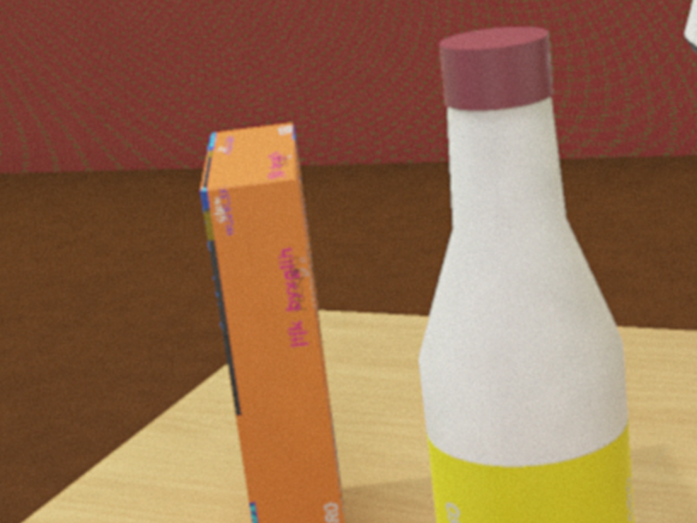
Which one is more in the foreground, the box at pixel <276, 360> or the bottle at pixel <525, 406>? the bottle
Does the spot at <556, 350> fall at a range of less than 80cm from the camera? yes
Which is closer to where the photo was taken from, the spot at <271, 261> or the spot at <452, 126>? the spot at <452, 126>
